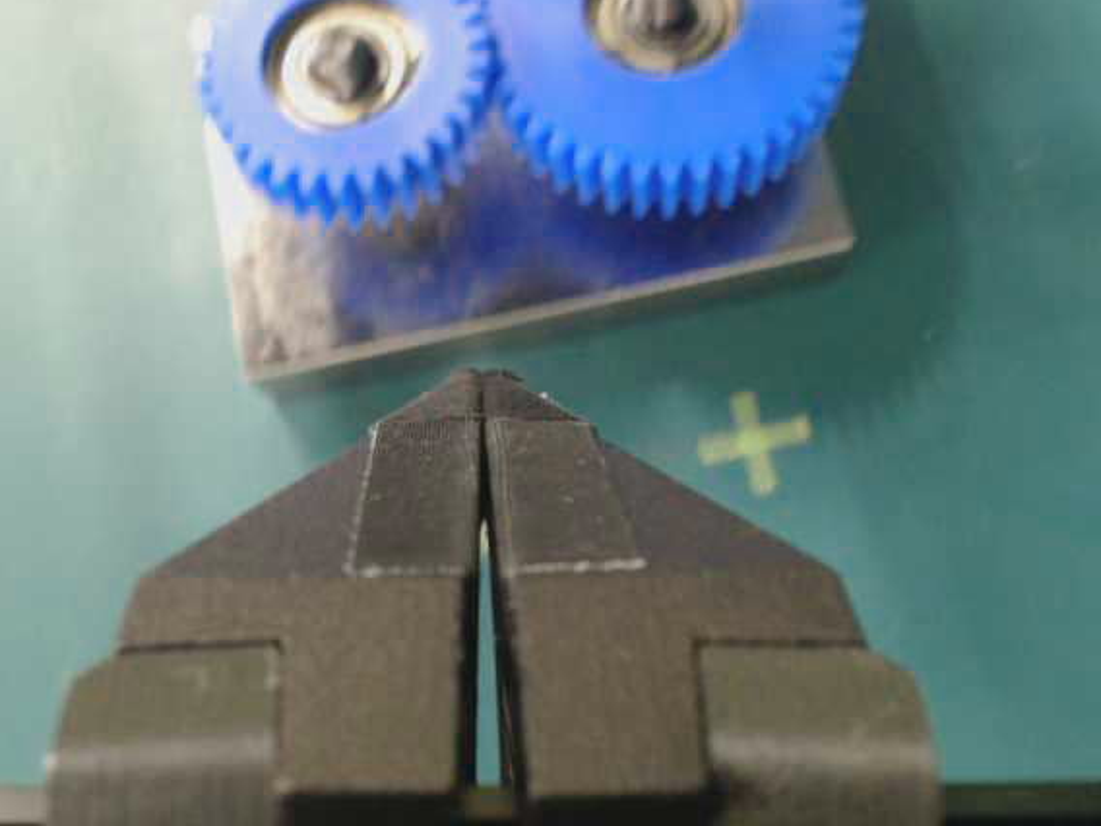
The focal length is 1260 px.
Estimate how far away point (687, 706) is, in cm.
7.8
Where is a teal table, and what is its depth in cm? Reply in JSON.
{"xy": [16, 479], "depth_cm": 31.7}
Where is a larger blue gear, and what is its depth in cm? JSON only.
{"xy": [671, 39], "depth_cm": 26.0}
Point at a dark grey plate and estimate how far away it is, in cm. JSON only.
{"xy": [520, 285], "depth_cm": 29.0}
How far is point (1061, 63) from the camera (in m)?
0.31
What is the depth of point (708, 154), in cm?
25.1
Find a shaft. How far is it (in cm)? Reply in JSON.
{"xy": [342, 66], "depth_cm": 25.8}
